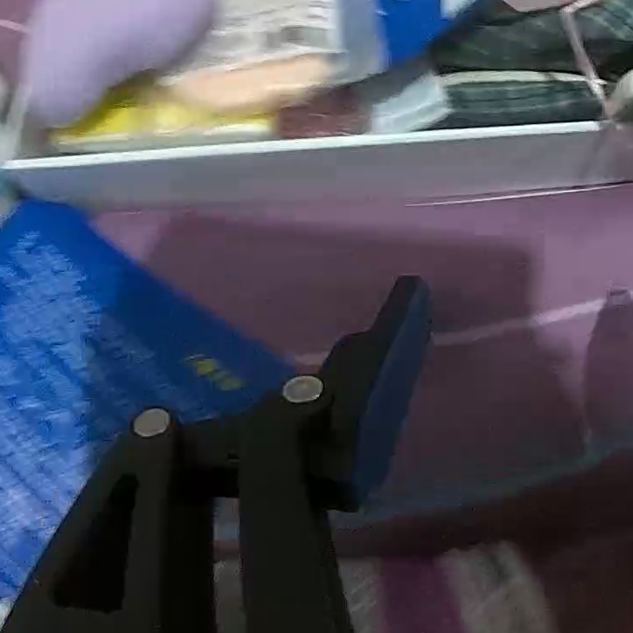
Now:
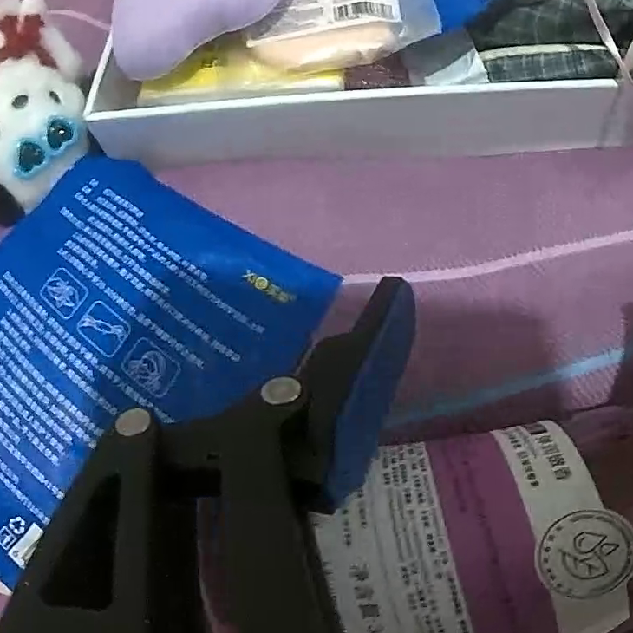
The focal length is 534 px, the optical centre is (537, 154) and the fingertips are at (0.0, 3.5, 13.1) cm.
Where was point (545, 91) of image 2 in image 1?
[513, 137]
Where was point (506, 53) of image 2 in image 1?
[471, 78]
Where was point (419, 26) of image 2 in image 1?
[362, 56]
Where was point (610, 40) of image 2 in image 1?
[593, 74]
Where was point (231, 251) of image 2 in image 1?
[174, 323]
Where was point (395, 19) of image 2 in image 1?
[334, 48]
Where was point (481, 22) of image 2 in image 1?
[441, 43]
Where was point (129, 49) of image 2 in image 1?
[39, 90]
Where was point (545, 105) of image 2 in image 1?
[514, 150]
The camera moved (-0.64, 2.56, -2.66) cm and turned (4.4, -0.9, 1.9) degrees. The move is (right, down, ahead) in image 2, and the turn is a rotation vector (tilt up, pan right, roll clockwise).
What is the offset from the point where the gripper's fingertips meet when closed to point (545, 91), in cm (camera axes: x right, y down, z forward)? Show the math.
In image 1: (513, 137)
Lens distortion: small
Corrected for the turn = (513, 137) rotated by (-4.4, 0.9, -1.9) degrees = (522, 179)
Parallax in y = 179 − 91 = 88 px
Pixels from centre = 179 − 154 = 25 px
Depth = (focal length × move down − pixels from centre × move ahead) / parallax = (534 × 2.56 − 25 × (-2.66)) / 88 = (1367.04 − (-66.5)) / 88 = 1433.54 / 88 = 16.3 cm
Right of the camera = (x − centre x) × depth / focal length = (545 − 537) × 16.3 / 534 = 0.2 cm
Down from the camera = (y − centre y) × depth / focal length = (91 − 154) × 16.3 / 534 = -1.9 cm
From the fingertips = (right, down, depth) − fingertips = (0.2, -1.9, 16.3) − (0.0, 3.5, 13.1) = (0.2, -5.4, 3.2) cm
Is that point where the fingertips would close? no
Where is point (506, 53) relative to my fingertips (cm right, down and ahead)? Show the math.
In image 1: (471, 78)
Lens distortion: small
Corrected for the turn = (471, 78) rotated by (-4.4, 0.9, -1.9) degrees = (478, 122)
Parallax in y = 122 − 53 = 69 px
Pixels from centre = 122 − 154 = -32 px
Depth = (focal length × move down − pixels from centre × move ahead) / parallax = (534 × 2.56 − (-32) × (-2.66)) / 69 = (1367.04 − 85.12) / 69 = 1281.92 / 69 = 18.6 cm
Right of the camera = (x − centre x) × depth / focal length = (506 − 537) × 18.6 / 534 = -1.1 cm
Down from the camera = (y − centre y) × depth / focal length = (53 − 154) × 18.6 / 534 = -3.5 cm
From the fingertips = (right, down, depth) − fingertips = (-1.1, -3.5, 18.6) − (0.0, 3.5, 13.1) = (-1.1, -7.0, 5.5) cm
Is that point where the fingertips would close? no
